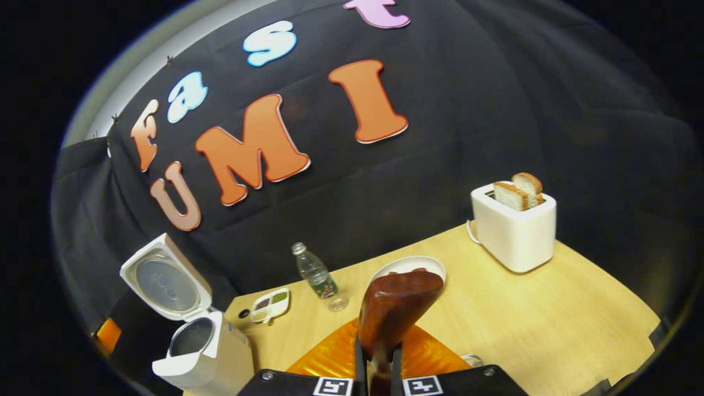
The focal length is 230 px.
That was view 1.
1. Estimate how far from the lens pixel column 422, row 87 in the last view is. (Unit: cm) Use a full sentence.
Looking through the camera, pixel column 422, row 87 in the last view is about 55.5 centimeters away.
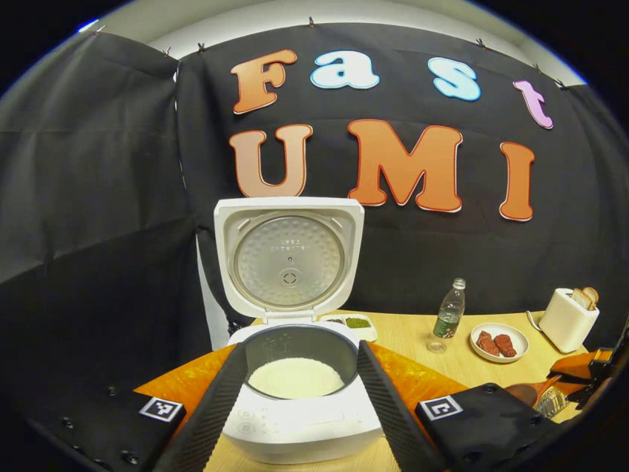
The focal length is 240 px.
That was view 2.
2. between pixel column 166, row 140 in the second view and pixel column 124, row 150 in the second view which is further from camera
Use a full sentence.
Of pixel column 166, row 140 in the second view and pixel column 124, row 150 in the second view, the one farther from the camera is pixel column 166, row 140 in the second view.
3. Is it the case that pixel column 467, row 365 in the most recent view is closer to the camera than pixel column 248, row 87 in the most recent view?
Yes
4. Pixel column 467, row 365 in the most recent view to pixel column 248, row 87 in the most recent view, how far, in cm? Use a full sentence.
As the crow flies, pixel column 467, row 365 in the most recent view to pixel column 248, row 87 in the most recent view is 131.0 centimeters.
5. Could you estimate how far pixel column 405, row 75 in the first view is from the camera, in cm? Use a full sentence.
The image puts pixel column 405, row 75 in the first view at a depth of 54.8 centimeters.
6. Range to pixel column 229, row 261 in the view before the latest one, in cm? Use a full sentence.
The camera is separated from pixel column 229, row 261 in the view before the latest one by 74.7 centimeters.
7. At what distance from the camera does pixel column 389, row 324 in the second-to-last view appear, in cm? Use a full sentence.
The image puts pixel column 389, row 324 in the second-to-last view at a depth of 7.7 centimeters.
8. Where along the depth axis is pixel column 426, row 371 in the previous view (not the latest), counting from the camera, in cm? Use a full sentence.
In camera coordinates, pixel column 426, row 371 in the previous view (not the latest) has a depth of 6.5 centimeters.
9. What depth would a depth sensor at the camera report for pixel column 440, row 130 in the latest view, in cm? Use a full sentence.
From where the picture was taken, pixel column 440, row 130 in the latest view is about 60.4 centimeters away.
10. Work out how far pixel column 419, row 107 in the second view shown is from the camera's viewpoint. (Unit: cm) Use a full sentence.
From where the picture was taken, pixel column 419, row 107 in the second view shown is about 60.9 centimeters away.
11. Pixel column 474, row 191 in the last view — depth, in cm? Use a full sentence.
The z-distance from the camera to pixel column 474, row 191 in the last view is 60.8 centimeters.
